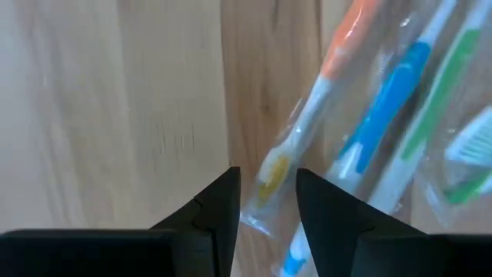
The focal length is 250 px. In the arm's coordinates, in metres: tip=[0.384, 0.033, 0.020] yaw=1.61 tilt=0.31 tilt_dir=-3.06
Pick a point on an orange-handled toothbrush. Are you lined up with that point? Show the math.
Orange-handled toothbrush: pixel (330, 85)
Going straight down, the gripper lands at: (269, 180)
Offset right in the image ~ 0.027 m
Offset up in the image ~ 0.043 m
Image right, in the arm's axes = (cos(yaw), sin(yaw)) = (cos(1.61), sin(1.61)) = (-0.039, 0.999)
Image up, in the arm's axes = (-sin(yaw), cos(yaw)) = (-0.999, -0.039)
Move = offset right * image right + offset up * image up = 0.027 * (-0.039, 0.999) + 0.043 * (-0.999, -0.039) = (-0.044, 0.025) m
New position = tip + move = (0.384, 0.033) + (-0.044, 0.025) = (0.340, 0.058) m
Length of the move = sqrt((-0.044)**2 + 0.025**2) = 0.051 m
Lined up (within 0.02 m)? 0.051 >= 0.02, so no
